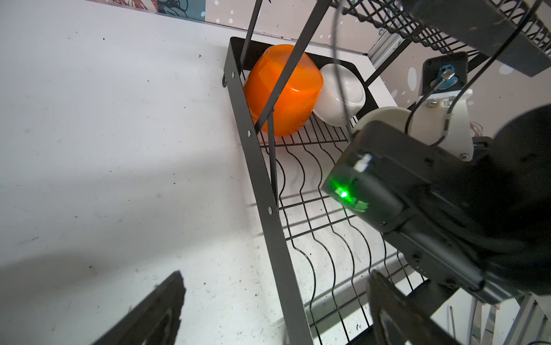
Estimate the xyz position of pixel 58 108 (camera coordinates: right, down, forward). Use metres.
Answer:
(-0.252, -0.064, 0.225)

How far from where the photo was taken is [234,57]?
0.273 meters

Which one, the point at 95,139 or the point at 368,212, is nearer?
the point at 368,212

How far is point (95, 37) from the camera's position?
0.282m

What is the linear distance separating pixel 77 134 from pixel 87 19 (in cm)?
19.0

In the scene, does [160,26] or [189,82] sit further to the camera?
[160,26]

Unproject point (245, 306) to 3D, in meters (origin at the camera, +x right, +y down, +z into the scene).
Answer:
(-0.033, 0.146, 0.218)

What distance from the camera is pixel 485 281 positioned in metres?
0.122

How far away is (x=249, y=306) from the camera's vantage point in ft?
0.721

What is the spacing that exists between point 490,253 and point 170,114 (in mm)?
343

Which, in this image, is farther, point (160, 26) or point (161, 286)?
point (160, 26)

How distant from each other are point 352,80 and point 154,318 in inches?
16.01

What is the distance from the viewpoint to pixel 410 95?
2.016ft

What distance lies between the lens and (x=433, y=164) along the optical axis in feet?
0.428

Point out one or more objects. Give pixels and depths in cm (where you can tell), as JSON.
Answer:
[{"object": "cream bowl", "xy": [384, 115]}, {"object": "orange bowl", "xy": [299, 105], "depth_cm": 26.6}, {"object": "white bowl", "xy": [335, 93]}]

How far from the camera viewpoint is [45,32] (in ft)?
0.840

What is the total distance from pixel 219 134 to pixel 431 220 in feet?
0.868

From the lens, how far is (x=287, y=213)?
0.284 metres
